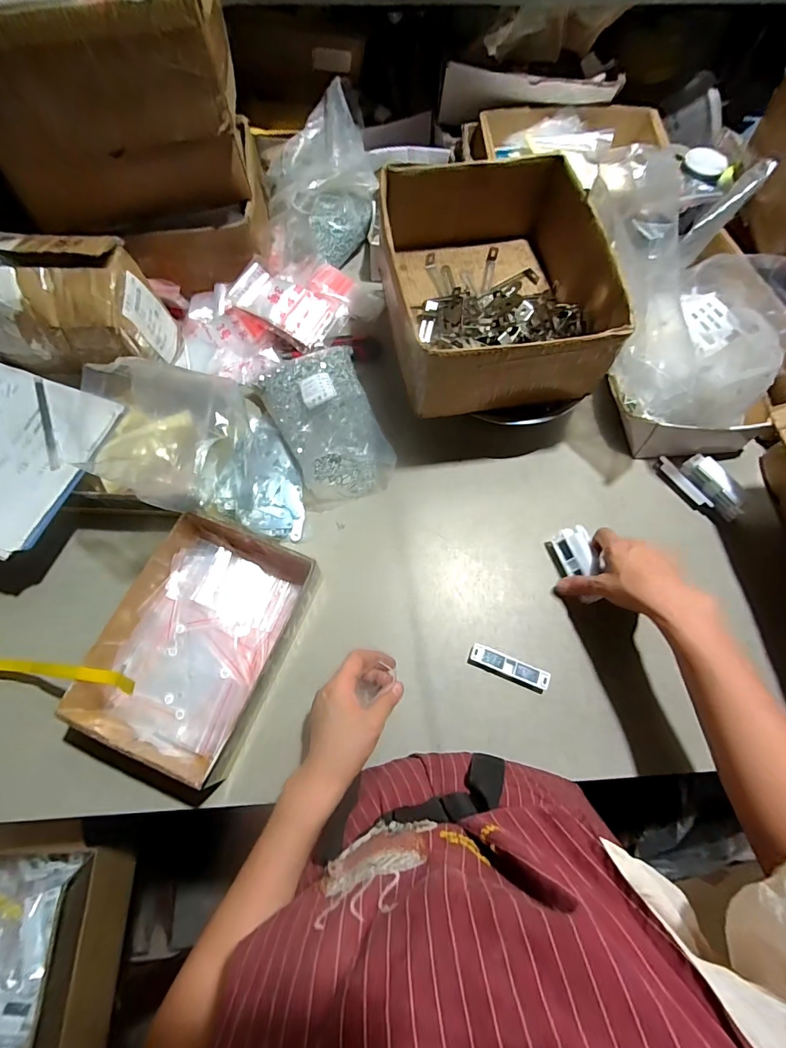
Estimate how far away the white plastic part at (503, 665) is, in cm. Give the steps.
Edge pixels: (469, 652), (549, 685)
Physical size ≈ 10.4 cm
Apparent size = √((549 - 469)² + (685 - 652)²) = 87 px
Focal length ≈ 440 px
Distance from the camera = focal length · physical size / apparent size = 440 · 10.4 / 87 = 52.6 cm
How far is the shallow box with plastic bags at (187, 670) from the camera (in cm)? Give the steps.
Edge pixels: (249, 531), (134, 762)
Physical size ≈ 29.8 cm
Apparent size = √((249 - 134)² + (762 - 531)²) = 258 px
Distance from the camera = focal length · physical size / apparent size = 440 · 29.8 / 258 = 50.8 cm
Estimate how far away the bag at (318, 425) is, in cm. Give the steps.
Edge pixels: (297, 357), (358, 497)
Physical size ≈ 21.3 cm
Apparent size = √((358 - 297)² + (497 - 357)²) = 153 px
Distance from the camera = focal length · physical size / apparent size = 440 · 21.3 / 153 = 61.3 cm
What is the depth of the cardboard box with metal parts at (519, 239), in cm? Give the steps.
Edge pixels: (509, 161), (508, 409)
Physical size ≈ 32.5 cm
Apparent size = √((509 - 508)² + (409 - 161)²) = 248 px
Distance from the camera = focal length · physical size / apparent size = 440 · 32.5 / 248 = 57.7 cm
